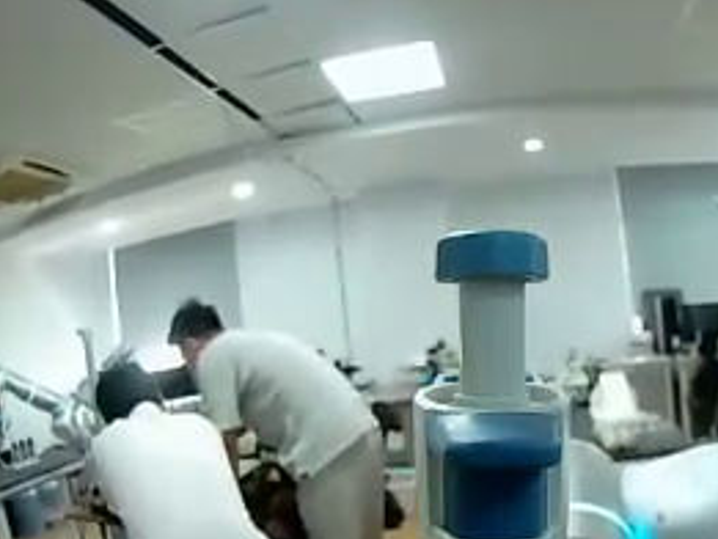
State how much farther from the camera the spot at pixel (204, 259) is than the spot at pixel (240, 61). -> 3.10 meters
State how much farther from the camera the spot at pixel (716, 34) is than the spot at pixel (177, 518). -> 1.24 meters
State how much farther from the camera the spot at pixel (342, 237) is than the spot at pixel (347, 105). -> 1.95 meters
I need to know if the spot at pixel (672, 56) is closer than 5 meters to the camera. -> Yes
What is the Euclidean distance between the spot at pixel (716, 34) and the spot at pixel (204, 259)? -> 4.95 meters
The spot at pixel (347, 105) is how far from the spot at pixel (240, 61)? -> 0.97 meters
